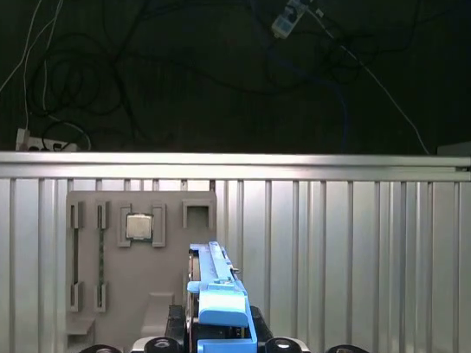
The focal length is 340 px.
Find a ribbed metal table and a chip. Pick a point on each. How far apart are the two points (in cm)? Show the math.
Ribbed metal table: pixel (352, 254), depth ≈ 48.8 cm
Chip: pixel (138, 227), depth ≈ 45.9 cm
Difference in the image plane ≈ 30.4 cm
Depth difference = 48.8 − 45.9 = 2.9 cm
Total distance = √(difference in the image plane² + depth difference²) = √(30.4² + 2.9²) = 30.5 cm
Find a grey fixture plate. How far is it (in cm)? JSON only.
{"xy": [138, 270], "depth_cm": 47.0}
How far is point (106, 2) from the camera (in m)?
1.283
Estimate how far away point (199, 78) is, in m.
1.298
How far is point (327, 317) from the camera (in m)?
0.486
